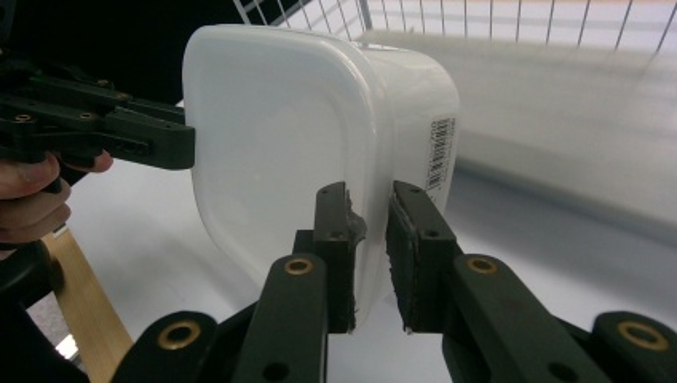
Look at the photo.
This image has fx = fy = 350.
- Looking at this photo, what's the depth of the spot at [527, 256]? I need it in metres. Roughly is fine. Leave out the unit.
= 0.21
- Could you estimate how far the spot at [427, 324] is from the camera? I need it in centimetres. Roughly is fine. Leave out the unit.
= 8
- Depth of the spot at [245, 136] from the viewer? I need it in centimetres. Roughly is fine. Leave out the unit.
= 17
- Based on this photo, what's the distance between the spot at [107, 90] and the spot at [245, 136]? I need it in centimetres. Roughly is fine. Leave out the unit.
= 10
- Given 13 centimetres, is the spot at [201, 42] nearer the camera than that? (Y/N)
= N
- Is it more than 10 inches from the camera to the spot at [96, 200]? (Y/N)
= Y
